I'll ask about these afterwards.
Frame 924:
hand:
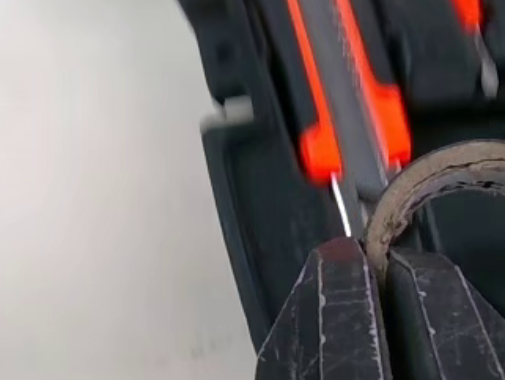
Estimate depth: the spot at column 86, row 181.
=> 7.4 inches.
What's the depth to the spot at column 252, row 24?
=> 7.0 inches.
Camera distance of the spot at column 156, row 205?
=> 7.3 inches.
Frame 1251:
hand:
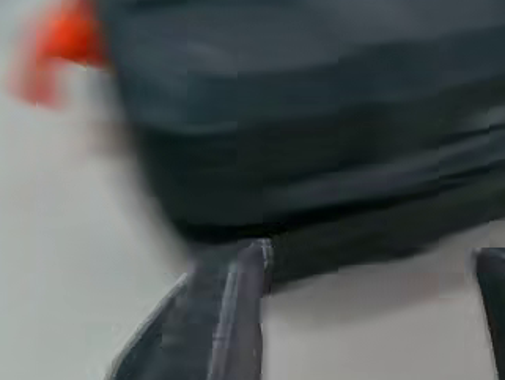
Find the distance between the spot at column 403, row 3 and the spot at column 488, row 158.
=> 1.9 inches.
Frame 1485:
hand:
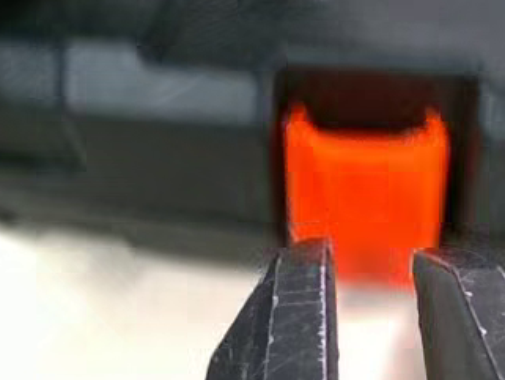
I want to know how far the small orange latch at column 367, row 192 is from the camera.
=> 4.4 inches.
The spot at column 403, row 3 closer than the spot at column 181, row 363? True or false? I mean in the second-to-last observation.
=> False.
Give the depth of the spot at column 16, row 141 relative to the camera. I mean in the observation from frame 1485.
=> 5.6 inches.
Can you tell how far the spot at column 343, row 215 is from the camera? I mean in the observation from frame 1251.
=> 6.6 inches.
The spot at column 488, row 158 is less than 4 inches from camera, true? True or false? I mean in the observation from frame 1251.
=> False.
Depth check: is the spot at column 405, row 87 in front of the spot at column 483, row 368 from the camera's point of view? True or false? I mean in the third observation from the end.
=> False.
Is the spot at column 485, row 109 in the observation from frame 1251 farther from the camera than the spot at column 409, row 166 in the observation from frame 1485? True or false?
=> True.
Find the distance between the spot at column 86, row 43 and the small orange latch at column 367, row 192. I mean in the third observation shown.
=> 2.5 inches.
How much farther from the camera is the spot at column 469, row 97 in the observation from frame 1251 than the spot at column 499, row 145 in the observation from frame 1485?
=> 2.2 inches.
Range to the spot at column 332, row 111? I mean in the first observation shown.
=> 6.4 inches.
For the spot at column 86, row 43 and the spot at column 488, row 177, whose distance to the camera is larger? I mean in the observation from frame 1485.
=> The spot at column 86, row 43.
